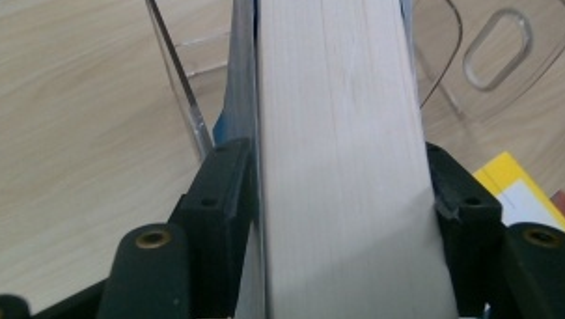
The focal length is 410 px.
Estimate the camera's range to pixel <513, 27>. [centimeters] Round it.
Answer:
43
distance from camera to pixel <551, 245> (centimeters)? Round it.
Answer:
7
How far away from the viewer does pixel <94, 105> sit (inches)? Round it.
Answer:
13
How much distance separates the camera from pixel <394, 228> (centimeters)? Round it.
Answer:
8
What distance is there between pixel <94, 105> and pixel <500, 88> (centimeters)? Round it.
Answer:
38
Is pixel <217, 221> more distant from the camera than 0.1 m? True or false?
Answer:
False
